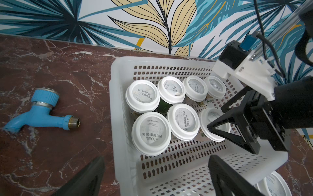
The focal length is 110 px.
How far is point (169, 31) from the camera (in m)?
0.43
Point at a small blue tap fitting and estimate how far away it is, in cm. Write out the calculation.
Pixel: (40, 112)
Endpoints: (40, 88), (42, 127)
Size in the image = sqrt((42 - 40)**2 + (127 - 88)**2) = 39 px
Physical size ~ 7.1 cm
Depth = focal length * physical size / size in the image = 110 * 7.1 / 39 = 20.0 cm
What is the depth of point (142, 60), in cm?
25.0
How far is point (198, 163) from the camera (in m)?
0.27
